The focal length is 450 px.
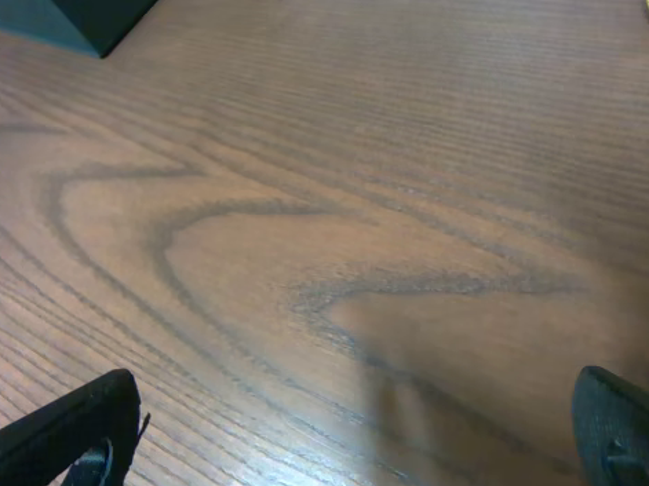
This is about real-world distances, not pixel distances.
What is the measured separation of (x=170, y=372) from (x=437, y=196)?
145 millimetres

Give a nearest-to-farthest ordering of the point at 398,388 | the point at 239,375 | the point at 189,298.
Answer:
the point at 398,388 < the point at 239,375 < the point at 189,298

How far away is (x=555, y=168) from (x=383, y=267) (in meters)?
0.09

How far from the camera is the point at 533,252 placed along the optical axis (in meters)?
0.18

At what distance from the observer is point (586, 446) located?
0.286 feet

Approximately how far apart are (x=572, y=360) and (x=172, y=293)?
0.581ft

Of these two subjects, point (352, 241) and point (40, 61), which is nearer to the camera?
point (352, 241)

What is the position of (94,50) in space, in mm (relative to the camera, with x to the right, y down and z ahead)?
(-162, -136, 323)

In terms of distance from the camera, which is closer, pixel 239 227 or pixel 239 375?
pixel 239 375

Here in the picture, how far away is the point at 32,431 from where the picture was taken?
0.231ft

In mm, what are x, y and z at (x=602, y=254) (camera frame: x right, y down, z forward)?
(111, 4, 172)

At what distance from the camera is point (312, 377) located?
7.24 inches

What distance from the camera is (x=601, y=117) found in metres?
0.20

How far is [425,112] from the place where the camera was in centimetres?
22.7

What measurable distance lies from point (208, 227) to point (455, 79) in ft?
0.49

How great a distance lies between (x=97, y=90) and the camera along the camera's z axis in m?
0.32

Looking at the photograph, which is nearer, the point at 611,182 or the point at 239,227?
the point at 611,182

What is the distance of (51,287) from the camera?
246 mm

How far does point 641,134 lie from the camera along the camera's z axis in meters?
0.19

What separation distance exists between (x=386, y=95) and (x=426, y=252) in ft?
0.32

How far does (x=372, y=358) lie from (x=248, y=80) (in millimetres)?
187

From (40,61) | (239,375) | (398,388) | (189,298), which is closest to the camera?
(398,388)

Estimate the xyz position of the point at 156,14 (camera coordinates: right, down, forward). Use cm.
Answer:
(-12.5, -17.0, 33.7)
